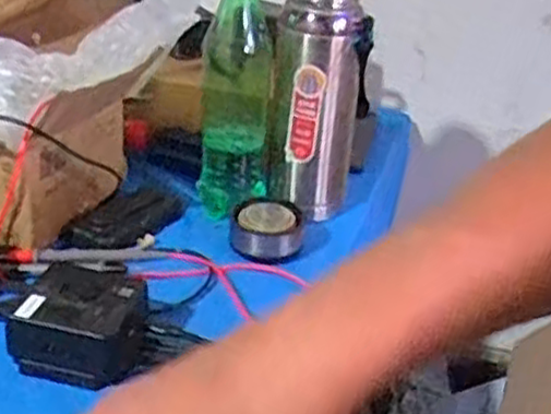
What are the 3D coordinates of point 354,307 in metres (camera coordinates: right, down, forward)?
(0.025, 0.032, 0.254)

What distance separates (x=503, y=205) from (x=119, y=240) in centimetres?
47.2

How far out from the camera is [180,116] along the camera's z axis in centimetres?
82.1

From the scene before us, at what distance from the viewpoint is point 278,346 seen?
0.835 feet

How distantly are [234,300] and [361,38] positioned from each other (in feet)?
0.829

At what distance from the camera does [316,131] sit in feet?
2.416

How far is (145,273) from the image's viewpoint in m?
0.668

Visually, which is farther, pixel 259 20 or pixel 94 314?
pixel 259 20

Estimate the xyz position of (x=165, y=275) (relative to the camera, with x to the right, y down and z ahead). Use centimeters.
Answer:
(-9.1, 5.7, 67.1)

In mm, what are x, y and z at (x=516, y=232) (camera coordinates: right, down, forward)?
(83, 9, 275)

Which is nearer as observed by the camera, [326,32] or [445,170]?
[326,32]

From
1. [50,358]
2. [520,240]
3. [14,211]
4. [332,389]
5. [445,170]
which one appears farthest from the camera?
[445,170]

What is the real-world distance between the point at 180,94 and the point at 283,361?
1.997 feet

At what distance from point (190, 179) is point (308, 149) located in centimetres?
15.9

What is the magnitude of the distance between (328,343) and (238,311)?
1.281 ft

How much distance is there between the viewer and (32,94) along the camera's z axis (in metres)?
0.754

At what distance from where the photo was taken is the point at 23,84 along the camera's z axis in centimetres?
76.0

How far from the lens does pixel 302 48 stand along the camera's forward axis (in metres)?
0.696

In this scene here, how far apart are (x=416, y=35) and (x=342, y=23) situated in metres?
0.469

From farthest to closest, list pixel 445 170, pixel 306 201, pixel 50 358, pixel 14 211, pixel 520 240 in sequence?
pixel 445 170, pixel 306 201, pixel 14 211, pixel 50 358, pixel 520 240

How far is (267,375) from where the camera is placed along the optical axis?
251 millimetres

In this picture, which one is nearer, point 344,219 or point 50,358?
point 50,358

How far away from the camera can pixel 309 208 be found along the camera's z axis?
772 mm
